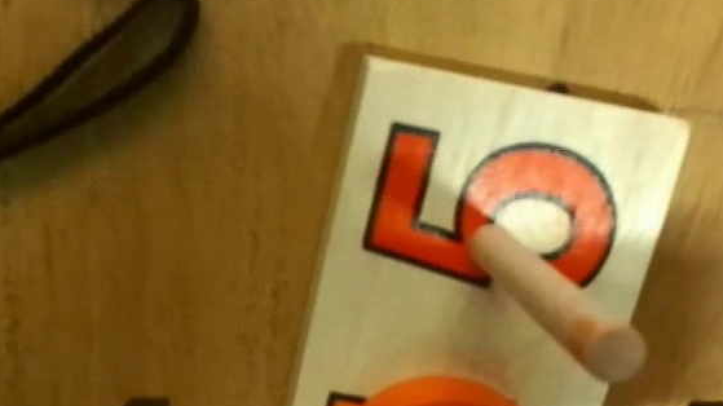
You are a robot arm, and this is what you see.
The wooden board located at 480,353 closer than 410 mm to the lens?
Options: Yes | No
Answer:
Yes
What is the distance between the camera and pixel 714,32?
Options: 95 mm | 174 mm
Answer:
174 mm
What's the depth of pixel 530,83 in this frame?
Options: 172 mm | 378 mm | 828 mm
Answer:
172 mm
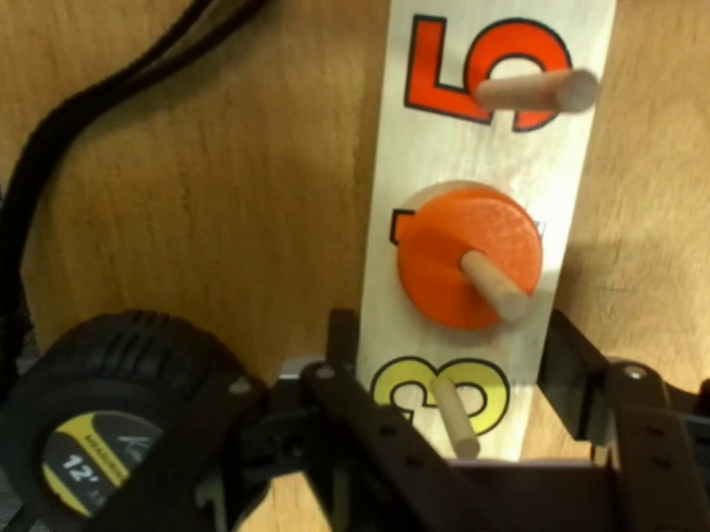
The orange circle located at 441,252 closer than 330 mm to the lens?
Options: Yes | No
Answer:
Yes
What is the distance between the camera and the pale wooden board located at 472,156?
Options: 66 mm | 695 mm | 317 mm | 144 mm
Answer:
144 mm
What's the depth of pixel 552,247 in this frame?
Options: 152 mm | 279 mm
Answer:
152 mm
